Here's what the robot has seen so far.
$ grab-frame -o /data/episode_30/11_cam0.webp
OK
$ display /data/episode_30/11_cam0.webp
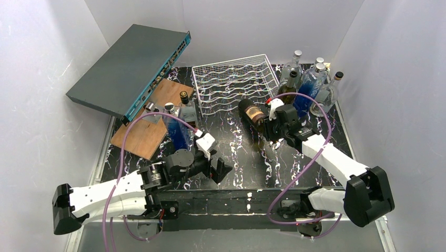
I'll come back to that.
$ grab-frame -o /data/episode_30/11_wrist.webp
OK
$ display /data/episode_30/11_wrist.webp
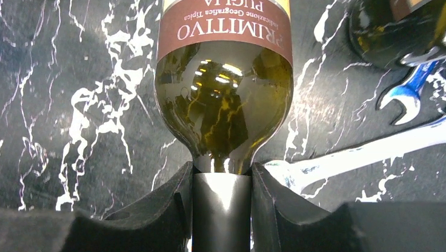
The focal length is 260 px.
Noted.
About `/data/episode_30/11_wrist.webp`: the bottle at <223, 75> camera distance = 111 mm
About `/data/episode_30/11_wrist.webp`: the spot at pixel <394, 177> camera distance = 228 mm
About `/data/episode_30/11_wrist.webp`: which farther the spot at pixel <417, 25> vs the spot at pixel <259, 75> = The spot at pixel <417, 25>
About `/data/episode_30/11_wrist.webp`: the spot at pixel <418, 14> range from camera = 141 mm
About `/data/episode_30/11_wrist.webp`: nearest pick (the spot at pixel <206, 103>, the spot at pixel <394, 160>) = The spot at pixel <206, 103>
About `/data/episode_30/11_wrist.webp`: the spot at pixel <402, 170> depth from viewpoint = 227 mm
